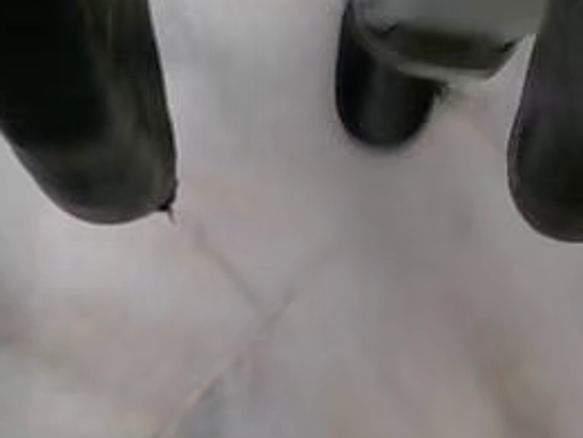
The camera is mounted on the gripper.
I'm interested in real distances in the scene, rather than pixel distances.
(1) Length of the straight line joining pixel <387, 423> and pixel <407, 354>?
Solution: 5.0 centimetres
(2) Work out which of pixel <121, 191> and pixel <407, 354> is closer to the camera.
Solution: Pixel <121, 191>
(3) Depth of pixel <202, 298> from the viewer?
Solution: 60.2 centimetres
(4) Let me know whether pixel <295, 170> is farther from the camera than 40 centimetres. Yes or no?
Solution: Yes
